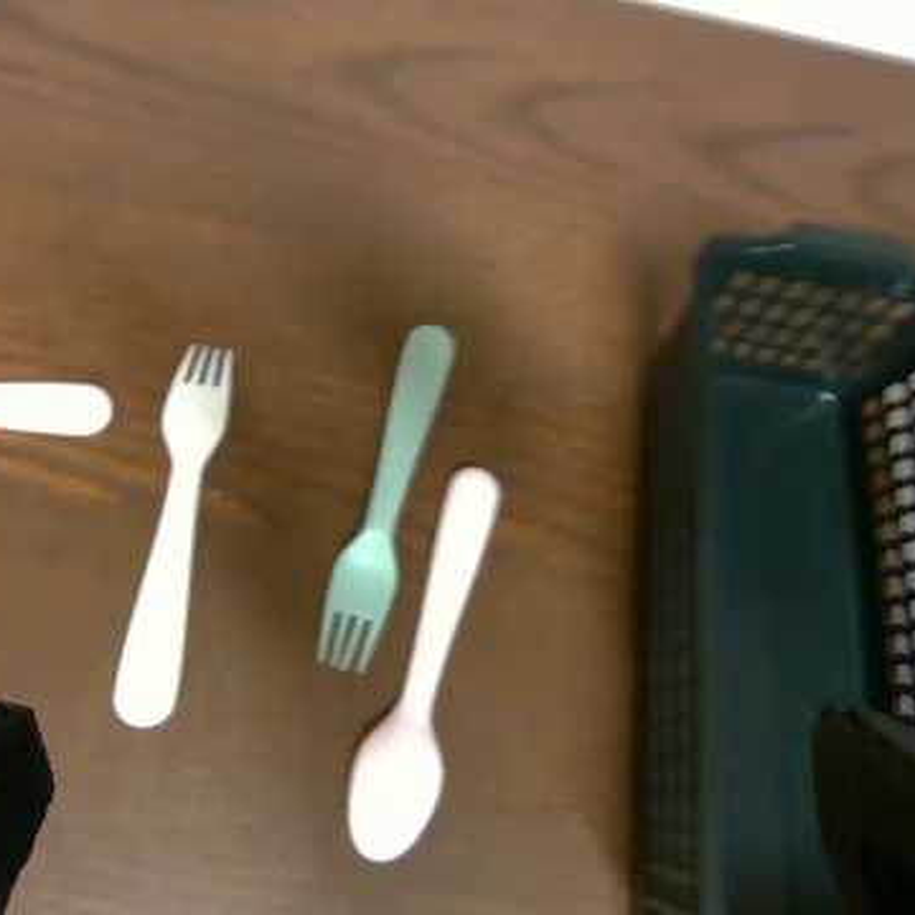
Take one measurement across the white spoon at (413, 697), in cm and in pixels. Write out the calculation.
Actual span ~ 15.6 cm
Opposite edges: (380, 859), (460, 471)
Span in the image = sqrt((460 - 380)**2 + (859 - 471)**2) = 396 px
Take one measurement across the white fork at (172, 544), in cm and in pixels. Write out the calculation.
Actual span ~ 15.9 cm
Opposite edges: (141, 724), (207, 349)
Span in the image = sqrt((207 - 141)**2 + (724 - 349)**2) = 381 px
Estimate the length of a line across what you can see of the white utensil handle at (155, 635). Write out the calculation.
Actual span ~ 10.3 cm
Opposite edges: (140, 726), (183, 468)
Span in the image = sqrt((183 - 140)**2 + (726 - 468)**2) = 262 px
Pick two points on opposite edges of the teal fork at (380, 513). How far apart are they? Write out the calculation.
Actual span ~ 15.7 cm
Opposite edges: (342, 669), (427, 327)
Span in the image = sqrt((427 - 342)**2 + (669 - 327)**2) = 352 px
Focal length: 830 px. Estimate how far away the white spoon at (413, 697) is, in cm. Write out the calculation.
Distance = focal length * actual span / span in the image = 830 * 15.6 / 396 = 32.7 cm
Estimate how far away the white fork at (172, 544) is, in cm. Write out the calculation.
Distance = focal length * actual span / span in the image = 830 * 15.9 / 381 = 34.6 cm
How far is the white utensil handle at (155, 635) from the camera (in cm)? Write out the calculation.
Distance = focal length * actual span / span in the image = 830 * 10.3 / 262 = 32.6 cm
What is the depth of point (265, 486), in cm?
34.9
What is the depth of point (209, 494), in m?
0.344
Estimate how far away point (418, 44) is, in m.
0.451
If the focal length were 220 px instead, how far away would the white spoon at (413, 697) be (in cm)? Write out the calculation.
Distance = focal length * actual span / span in the image = 220 * 15.6 / 396 = 8.7 cm
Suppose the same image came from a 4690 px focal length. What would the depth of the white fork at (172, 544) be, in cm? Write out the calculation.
Distance = focal length * actual span / span in the image = 4690 * 15.9 / 381 = 195.7 cm
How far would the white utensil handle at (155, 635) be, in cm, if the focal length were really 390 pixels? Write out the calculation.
Distance = focal length * actual span / span in the image = 390 * 10.3 / 262 = 15.3 cm
